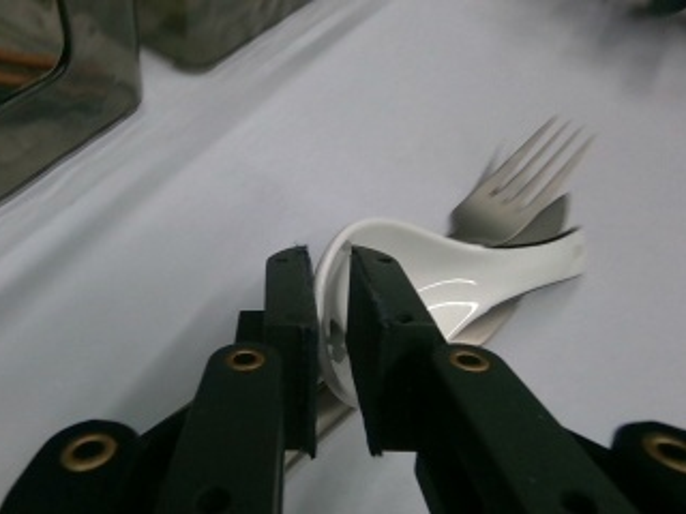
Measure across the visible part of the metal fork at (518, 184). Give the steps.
True size ≈ 2.5 cm
Edges: (502, 167), (541, 209)
Size in the image = √((541 − 502)² + (209 − 167)²) = 57 px
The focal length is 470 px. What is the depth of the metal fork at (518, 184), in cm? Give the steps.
Distance = focal length × true size / size in the image = 470 × 2.5 / 57 = 20.6 cm
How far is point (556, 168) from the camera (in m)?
0.208
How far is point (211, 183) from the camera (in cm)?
16.6
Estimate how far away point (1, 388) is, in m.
0.115
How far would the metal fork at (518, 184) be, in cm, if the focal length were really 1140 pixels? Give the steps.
Distance = focal length × true size / size in the image = 1140 × 2.5 / 57 = 50.0 cm
